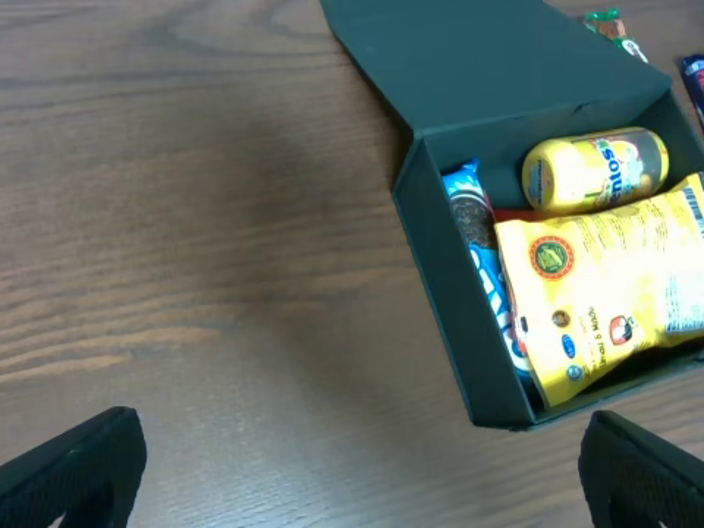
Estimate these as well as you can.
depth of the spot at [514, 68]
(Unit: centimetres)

~35 centimetres

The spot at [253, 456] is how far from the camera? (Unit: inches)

~12 inches

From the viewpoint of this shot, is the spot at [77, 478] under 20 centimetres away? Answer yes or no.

yes

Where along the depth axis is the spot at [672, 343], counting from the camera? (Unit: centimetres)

~31 centimetres

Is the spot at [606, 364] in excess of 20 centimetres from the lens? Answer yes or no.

yes

